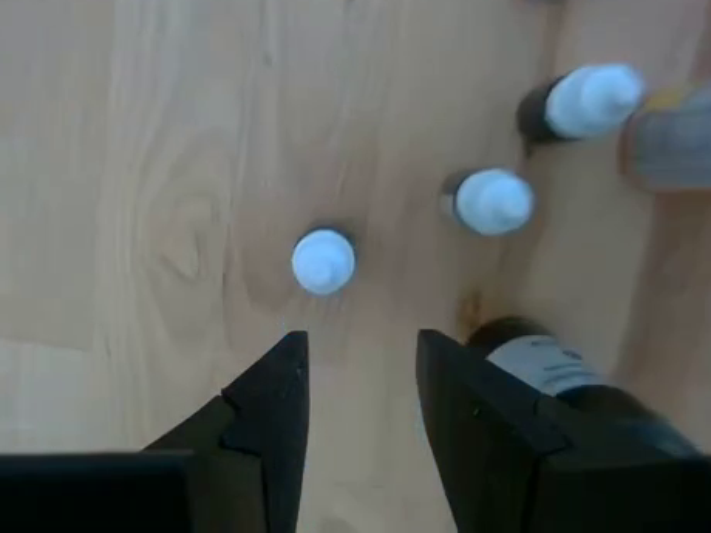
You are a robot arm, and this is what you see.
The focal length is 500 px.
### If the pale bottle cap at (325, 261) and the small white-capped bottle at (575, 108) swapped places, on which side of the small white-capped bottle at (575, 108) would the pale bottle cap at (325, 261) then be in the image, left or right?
Right.

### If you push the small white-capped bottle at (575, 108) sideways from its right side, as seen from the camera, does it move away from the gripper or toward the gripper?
Toward the gripper.

